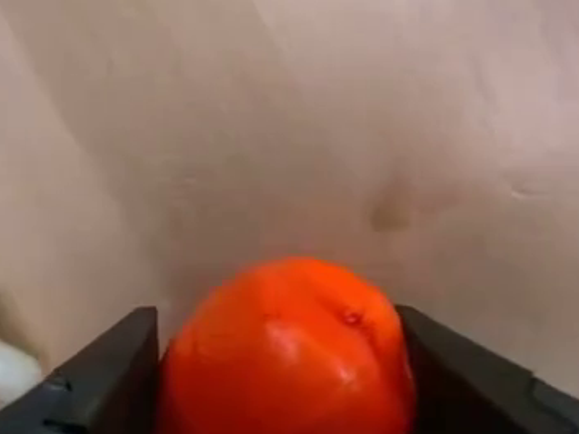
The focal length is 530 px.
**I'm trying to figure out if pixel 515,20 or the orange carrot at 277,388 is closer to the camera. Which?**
Looks like the orange carrot at 277,388.

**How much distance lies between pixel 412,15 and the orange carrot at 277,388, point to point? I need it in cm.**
approx 7.3cm

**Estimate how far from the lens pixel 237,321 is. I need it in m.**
Somewhere near 0.083m.

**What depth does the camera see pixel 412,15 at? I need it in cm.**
Somewhere near 10.5cm.

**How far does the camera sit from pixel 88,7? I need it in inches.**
About 4.4in.

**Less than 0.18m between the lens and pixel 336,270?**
yes

